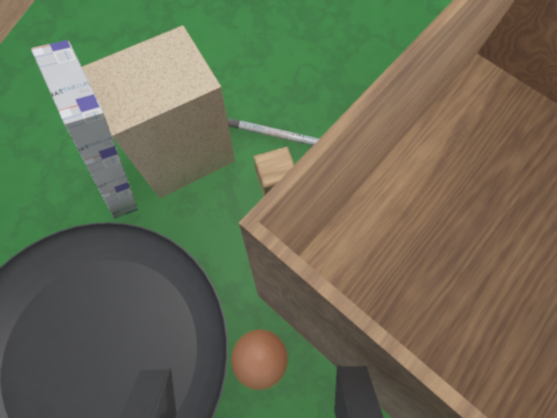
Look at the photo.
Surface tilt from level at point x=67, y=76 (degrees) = 11
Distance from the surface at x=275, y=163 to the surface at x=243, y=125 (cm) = 6.6
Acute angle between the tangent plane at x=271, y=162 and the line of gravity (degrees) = 90
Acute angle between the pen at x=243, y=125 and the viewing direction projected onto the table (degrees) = 79
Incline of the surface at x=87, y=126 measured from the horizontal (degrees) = 90
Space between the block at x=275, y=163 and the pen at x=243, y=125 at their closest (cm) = 2.2
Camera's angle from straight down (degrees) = 20
